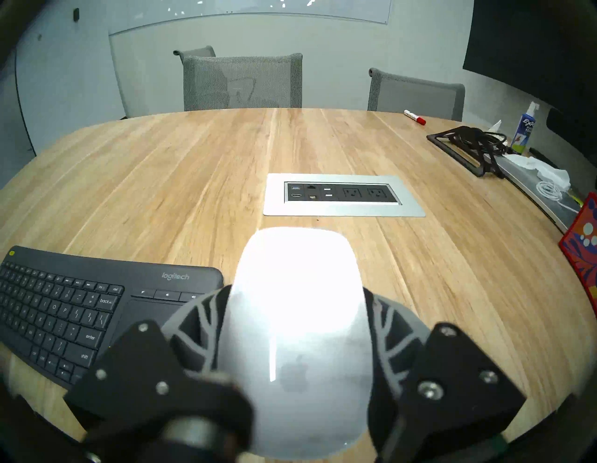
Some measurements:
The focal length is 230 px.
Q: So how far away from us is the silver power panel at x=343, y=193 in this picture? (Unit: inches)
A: It's 15 in away.
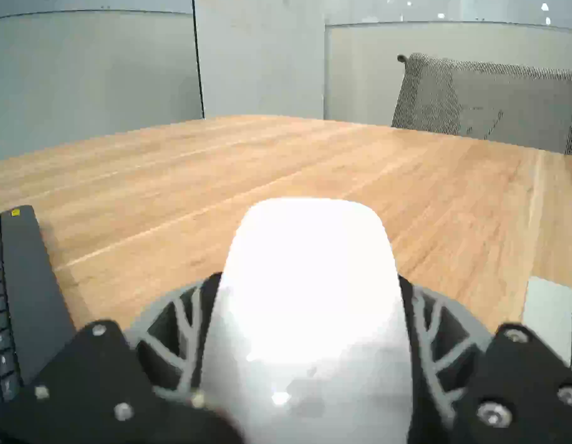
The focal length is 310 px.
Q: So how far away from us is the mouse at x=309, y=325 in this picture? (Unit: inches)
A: It's 4 in away.
